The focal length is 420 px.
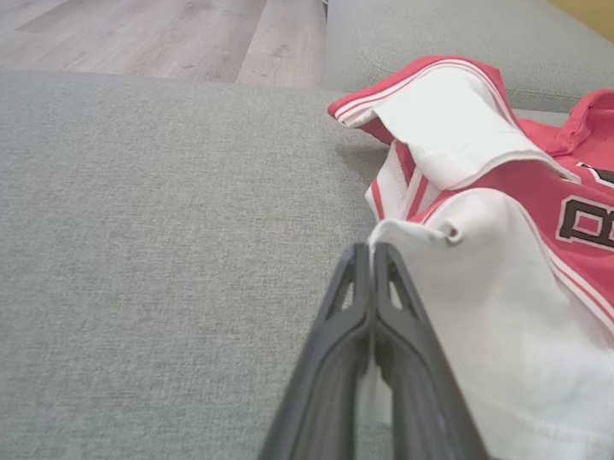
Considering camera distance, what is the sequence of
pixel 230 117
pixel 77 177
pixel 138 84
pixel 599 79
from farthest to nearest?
pixel 599 79, pixel 138 84, pixel 230 117, pixel 77 177

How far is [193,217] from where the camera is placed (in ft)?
0.71

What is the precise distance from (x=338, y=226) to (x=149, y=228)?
90 mm

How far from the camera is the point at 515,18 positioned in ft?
2.22

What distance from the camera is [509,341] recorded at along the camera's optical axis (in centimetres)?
13.3

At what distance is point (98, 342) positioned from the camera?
6.49 inches

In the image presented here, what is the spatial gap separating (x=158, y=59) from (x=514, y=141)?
52.98 inches

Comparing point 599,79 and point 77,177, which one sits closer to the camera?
point 77,177

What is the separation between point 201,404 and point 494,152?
5.67 inches

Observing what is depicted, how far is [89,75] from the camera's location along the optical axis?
38.2 centimetres

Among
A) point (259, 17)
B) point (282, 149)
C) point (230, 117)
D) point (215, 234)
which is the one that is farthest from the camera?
point (259, 17)

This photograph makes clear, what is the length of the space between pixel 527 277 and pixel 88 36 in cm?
161.5

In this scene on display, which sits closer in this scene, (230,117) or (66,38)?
(230,117)

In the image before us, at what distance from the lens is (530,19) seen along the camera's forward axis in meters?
0.69

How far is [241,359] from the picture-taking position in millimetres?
160

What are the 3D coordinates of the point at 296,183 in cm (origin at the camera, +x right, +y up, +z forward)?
(-0.6, 2.7, 24.1)

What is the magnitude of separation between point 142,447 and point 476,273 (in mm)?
120

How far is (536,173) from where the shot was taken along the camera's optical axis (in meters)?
0.18

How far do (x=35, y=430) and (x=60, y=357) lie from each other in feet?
0.08

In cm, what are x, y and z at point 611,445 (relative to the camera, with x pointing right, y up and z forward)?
(9.8, -7.1, 12.0)

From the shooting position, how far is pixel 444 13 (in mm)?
658

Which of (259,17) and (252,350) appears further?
(259,17)

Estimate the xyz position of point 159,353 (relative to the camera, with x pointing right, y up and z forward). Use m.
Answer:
(-0.053, -0.045, 0.162)
